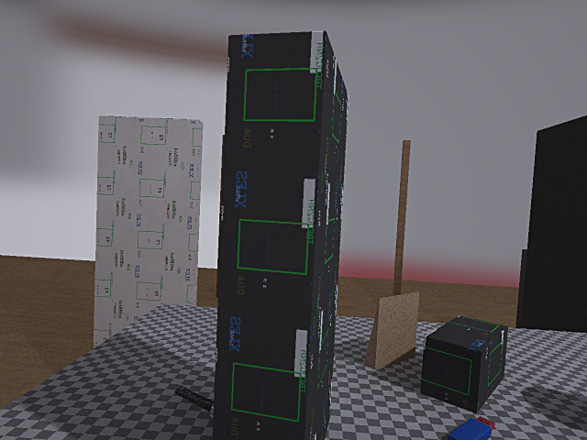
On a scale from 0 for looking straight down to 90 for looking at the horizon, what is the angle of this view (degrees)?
87

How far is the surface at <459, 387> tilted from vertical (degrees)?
0

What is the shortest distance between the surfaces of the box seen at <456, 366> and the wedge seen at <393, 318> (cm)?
4.0

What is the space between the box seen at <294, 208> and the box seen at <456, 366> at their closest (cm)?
10.1

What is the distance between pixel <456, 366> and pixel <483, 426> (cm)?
5.4

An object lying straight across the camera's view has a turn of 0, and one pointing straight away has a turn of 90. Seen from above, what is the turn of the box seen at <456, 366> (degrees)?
50

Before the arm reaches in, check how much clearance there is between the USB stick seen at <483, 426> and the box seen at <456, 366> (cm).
1.6

